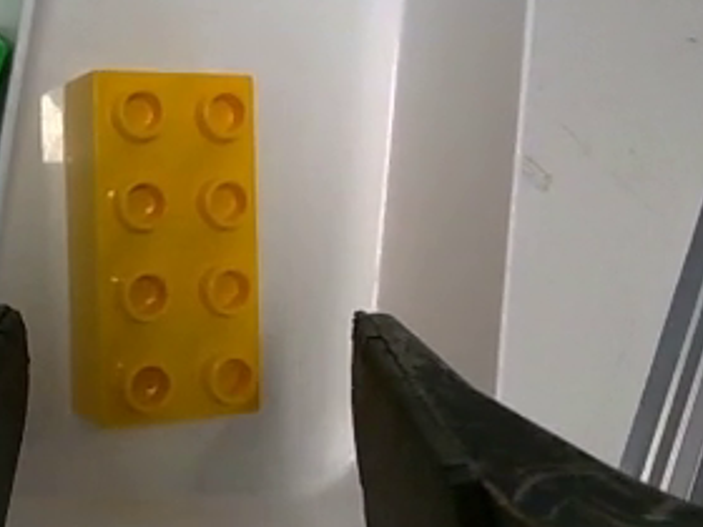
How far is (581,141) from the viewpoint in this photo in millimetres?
258

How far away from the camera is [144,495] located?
7.66 inches

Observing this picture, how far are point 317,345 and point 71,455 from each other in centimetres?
5.8

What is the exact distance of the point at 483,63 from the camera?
201mm

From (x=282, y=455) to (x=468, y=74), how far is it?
8.9 centimetres

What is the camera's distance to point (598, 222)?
10.32 inches

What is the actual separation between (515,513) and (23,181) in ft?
0.432

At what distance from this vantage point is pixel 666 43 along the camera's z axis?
0.273m

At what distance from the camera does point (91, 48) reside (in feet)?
0.610

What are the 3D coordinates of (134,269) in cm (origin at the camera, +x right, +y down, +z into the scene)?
(-3.9, 0.1, 17.5)

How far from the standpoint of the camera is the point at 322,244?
0.215 metres

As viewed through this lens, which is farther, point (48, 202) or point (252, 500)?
point (252, 500)

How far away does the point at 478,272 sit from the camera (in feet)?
0.648

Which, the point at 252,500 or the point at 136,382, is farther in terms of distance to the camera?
the point at 252,500

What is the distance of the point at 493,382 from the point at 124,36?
0.321ft

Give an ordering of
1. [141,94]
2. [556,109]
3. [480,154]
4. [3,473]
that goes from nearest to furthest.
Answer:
[3,473], [141,94], [480,154], [556,109]

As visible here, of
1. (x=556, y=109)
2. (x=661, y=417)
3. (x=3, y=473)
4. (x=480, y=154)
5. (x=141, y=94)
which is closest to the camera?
(x=3, y=473)

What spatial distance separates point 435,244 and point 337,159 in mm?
28

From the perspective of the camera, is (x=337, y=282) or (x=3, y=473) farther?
(x=337, y=282)

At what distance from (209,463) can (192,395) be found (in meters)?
0.027

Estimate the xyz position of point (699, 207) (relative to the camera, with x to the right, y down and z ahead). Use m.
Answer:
(0.094, -0.016, 0.282)

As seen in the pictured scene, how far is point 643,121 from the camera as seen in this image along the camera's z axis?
0.883ft

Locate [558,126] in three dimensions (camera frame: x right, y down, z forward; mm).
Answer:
(51, -34, 254)
